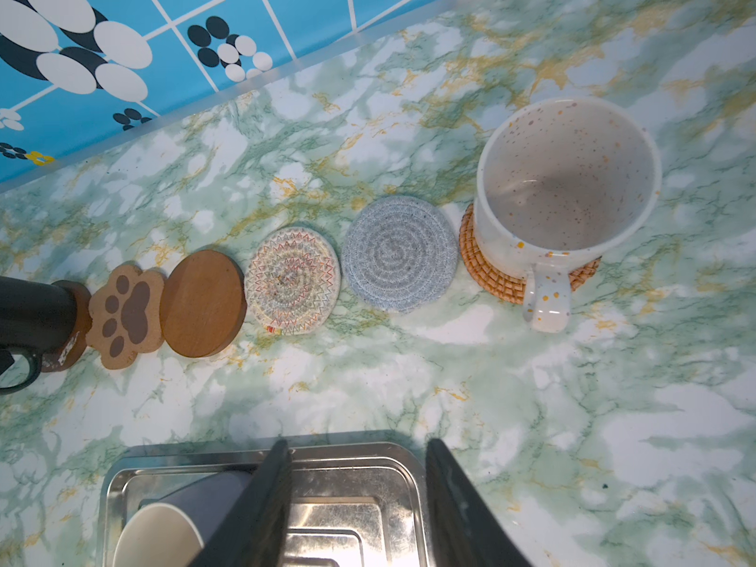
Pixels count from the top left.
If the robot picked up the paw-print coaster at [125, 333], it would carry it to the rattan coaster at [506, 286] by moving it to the right in the frame.
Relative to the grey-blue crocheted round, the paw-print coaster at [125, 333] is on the left in the image.
